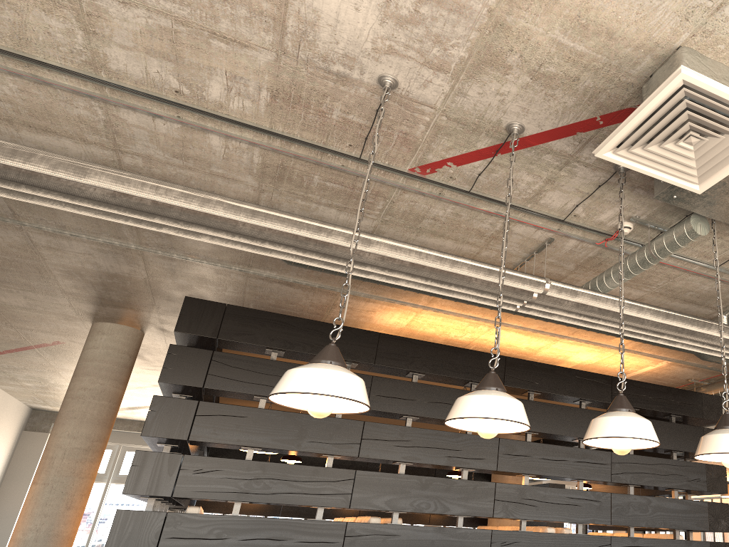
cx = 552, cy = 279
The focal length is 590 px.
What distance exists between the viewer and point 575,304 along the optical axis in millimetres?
4376

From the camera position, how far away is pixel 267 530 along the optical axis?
14.2 feet

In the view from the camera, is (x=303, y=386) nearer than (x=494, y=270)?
Yes

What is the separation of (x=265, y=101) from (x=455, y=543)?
12.1 feet

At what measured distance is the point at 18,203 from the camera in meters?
4.08

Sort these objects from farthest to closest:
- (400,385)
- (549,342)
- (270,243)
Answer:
(549,342) → (400,385) → (270,243)

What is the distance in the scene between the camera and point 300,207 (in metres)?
3.97

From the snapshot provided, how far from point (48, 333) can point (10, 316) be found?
0.58m

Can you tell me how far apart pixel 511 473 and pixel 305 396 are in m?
3.48

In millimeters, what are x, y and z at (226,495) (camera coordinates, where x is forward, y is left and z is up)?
(4284, 2350, -1561)

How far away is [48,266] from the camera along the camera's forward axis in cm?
510

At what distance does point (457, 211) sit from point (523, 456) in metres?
2.62

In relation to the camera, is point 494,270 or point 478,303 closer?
point 494,270

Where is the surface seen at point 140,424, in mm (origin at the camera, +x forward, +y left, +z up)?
(12719, 8833, -3121)

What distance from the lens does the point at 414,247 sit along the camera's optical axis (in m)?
3.71

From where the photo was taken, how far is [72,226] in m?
4.37

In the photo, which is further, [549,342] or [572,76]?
[549,342]

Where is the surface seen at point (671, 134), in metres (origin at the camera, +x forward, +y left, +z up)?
(2.58, -0.52, 0.63)

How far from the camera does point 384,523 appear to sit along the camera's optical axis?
521cm

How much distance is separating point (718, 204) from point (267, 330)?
3.65 meters

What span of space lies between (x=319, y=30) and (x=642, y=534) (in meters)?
6.20

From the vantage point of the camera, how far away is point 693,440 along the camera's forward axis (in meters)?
6.44

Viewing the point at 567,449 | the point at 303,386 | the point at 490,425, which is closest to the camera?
the point at 303,386
